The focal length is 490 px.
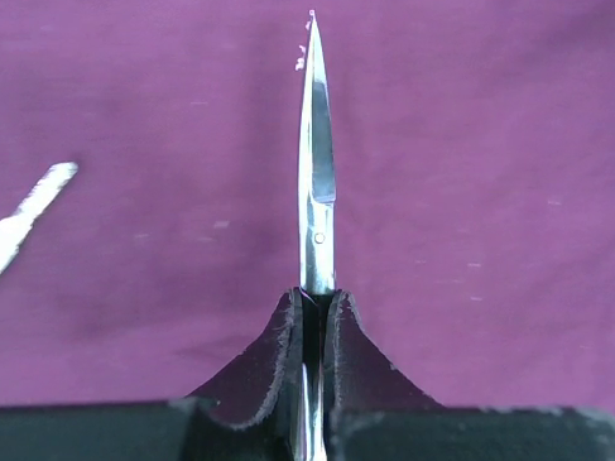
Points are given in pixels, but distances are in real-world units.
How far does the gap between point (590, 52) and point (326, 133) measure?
4.83 inches

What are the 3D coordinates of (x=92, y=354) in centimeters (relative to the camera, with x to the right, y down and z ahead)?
(-7.6, 4.4, 18.3)

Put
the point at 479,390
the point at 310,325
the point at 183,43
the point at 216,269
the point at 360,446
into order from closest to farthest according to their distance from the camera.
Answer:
1. the point at 360,446
2. the point at 310,325
3. the point at 183,43
4. the point at 216,269
5. the point at 479,390

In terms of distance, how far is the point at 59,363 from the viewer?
182mm

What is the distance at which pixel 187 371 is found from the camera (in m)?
0.193

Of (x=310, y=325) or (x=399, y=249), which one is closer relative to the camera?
(x=310, y=325)

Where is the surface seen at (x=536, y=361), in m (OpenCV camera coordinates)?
(0.108, 0.062, 0.224)

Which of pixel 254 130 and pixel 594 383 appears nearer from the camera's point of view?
pixel 254 130

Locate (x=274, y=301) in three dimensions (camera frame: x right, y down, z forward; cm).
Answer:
(-1.2, 2.7, 19.0)

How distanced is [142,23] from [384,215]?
0.104m

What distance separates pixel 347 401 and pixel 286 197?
11.2 cm

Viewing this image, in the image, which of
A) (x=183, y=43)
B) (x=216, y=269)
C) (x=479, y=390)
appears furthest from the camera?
(x=479, y=390)

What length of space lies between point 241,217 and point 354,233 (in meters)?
0.042

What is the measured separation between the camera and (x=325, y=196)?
0.133 meters

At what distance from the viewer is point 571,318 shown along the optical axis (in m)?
0.220

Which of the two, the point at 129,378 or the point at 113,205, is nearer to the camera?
the point at 113,205

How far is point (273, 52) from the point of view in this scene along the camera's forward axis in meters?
0.161

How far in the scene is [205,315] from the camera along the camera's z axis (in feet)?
0.612

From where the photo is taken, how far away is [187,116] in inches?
6.40

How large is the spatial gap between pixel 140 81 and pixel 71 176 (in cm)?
3.7

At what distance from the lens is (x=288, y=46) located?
16.1cm

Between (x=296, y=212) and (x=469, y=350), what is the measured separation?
0.102 meters

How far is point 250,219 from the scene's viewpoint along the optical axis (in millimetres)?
178
